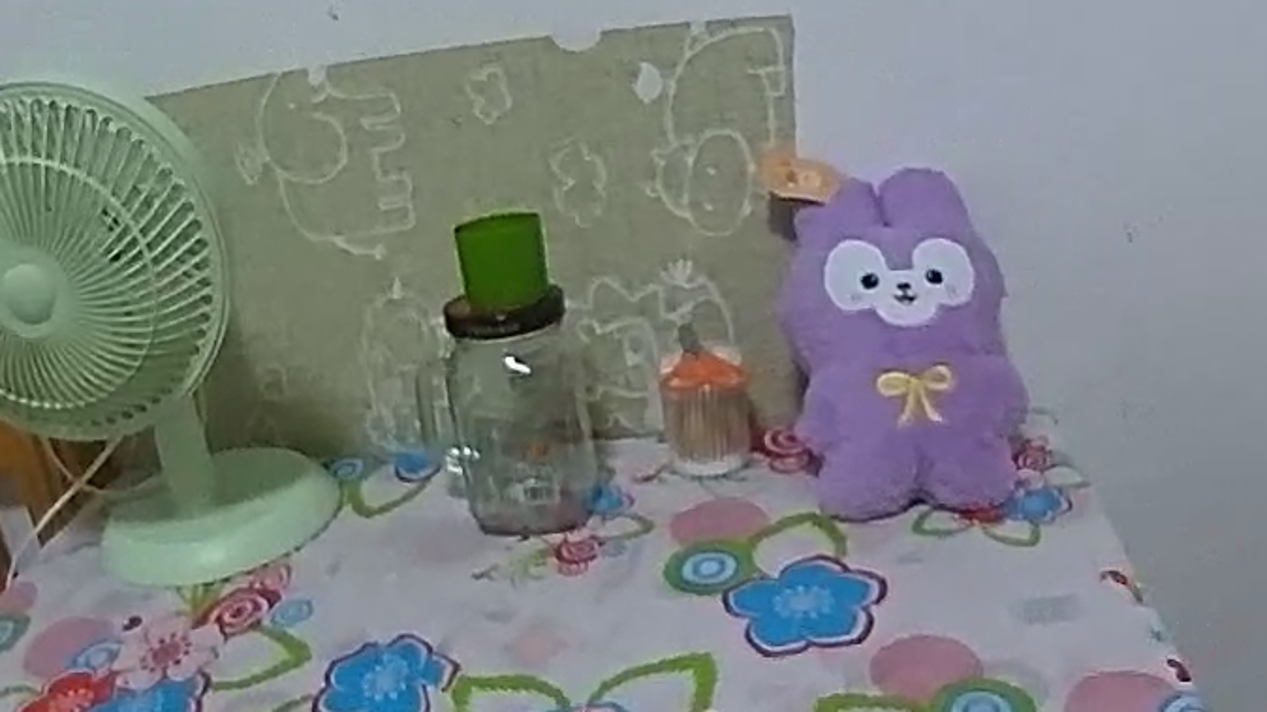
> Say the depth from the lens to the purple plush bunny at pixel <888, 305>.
Around 27.0 inches.
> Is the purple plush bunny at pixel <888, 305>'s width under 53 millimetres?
No.
